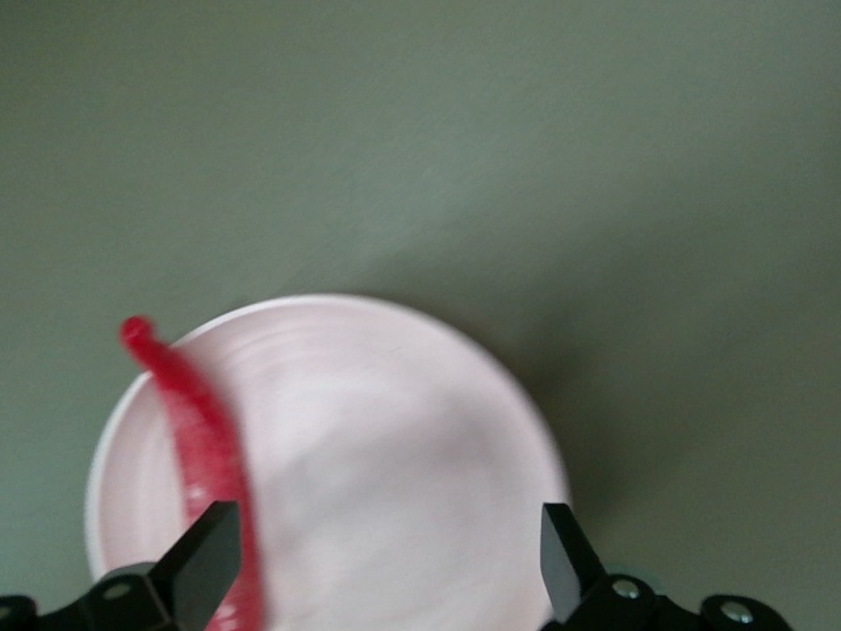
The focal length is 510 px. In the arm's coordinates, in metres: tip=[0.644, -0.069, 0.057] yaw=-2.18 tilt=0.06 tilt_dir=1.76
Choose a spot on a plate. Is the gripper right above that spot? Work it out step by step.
Plate: at (394, 435)
Spot straight below the gripper: (406, 447)
Error right in the image ≈ -0.005 m
Error up in the image ≈ 0.005 m
Image right, in the arm's axes = (cos(yaw), sin(yaw)) = (cos(-2.18), sin(-2.18)) = (-0.572, -0.820)
Image up, in the arm's axes = (-sin(yaw), cos(yaw)) = (0.820, -0.572)
Move = error right · image right + error up · image up = -0.005 · (-0.572, -0.820) + 0.005 · (0.820, -0.572) = (0.007, 0.001) m
New position = tip + move = (0.644, -0.069) + (0.007, 0.001) = (0.651, -0.068) m
Distance to move = √(0.007² + 0.001²) = 0.007 m
Lined up (within 0.02 m)? 0.007 < 0.02, so yes
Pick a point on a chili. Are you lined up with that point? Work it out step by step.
Chili: at (197, 448)
Spot straight below the gripper: (406, 447)
Error right in the image ≈ -0.082 m
Error up in the image ≈ 0.007 m
Image right, in the arm's axes = (cos(yaw), sin(yaw)) = (cos(-2.18), sin(-2.18)) = (-0.572, -0.820)
Image up, in the arm's axes = (-sin(yaw), cos(yaw)) = (0.820, -0.572)
Move = error right · image right + error up · image up = -0.082 · (-0.572, -0.820) + 0.007 · (0.820, -0.572) = (0.053, 0.063) m
New position = tip + move = (0.644, -0.069) + (0.053, 0.063) = (0.697, -0.006) m
Distance to move = √(0.053² + 0.063²) = 0.082 m
Lined up (within 0.02 m)? 0.082 ≥ 0.02, so no
